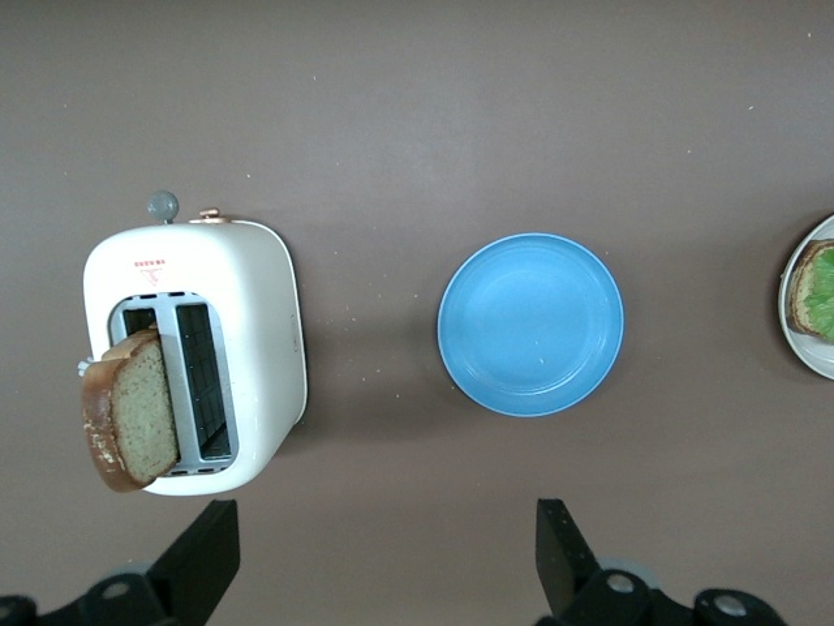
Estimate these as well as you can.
Does moving the blue plate near x=531, y=309 to where the brown bread slice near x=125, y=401 is mean moving it farther from the camera or closer to the camera? -> closer
Given that the blue plate near x=531, y=309 won't move, must the brown bread slice go left or right to reach it? -> right
If someone slid the brown bread slice over to the toaster, would it travel up or down in the frame? -> up
Is the blue plate near x=531, y=309 wider than 9.3 cm in width? True or false? -> true
I'm trying to figure out the layout here. Is the toaster on the left or the right of the blue plate near x=531, y=309 in the photo? -> left
